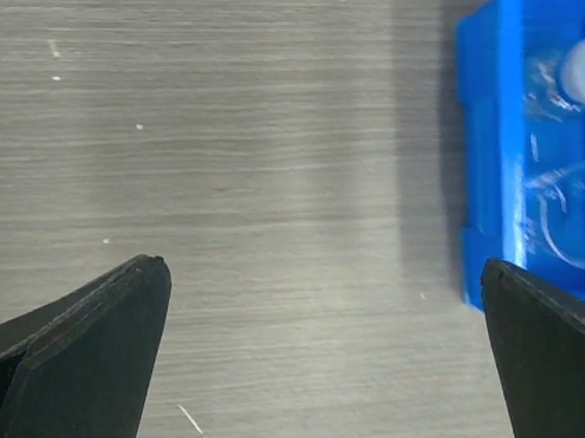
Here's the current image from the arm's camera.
Let me know the depth of the surface at <210, 162>.
[1] 191.2 cm [2] 107.8 cm [3] 60.7 cm [4] 34.2 cm
[4]
Please tell me the depth of the surface at <312, 81> as seen from the camera.
[1] 60.1 cm [2] 10.9 cm [3] 34.0 cm [4] 19.3 cm
[3]
50 cm: is the surface at <316, 125> farther than that from the camera?
[1] Yes [2] No
[2]
Estimate the true distance between the surface at <316, 125> and the surface at <27, 301>.
[1] 95.4 cm [2] 44.5 cm [3] 9.7 cm [4] 20.8 cm
[4]
Work out how far the surface at <279, 214> is from the camera's viewpoint.
[1] 17.4 cm [2] 34.7 cm
[2]
From this vantage point, how far off is the surface at <158, 377>?
[1] 53.7 cm [2] 124.5 cm [3] 81.8 cm [4] 35.3 cm
[4]
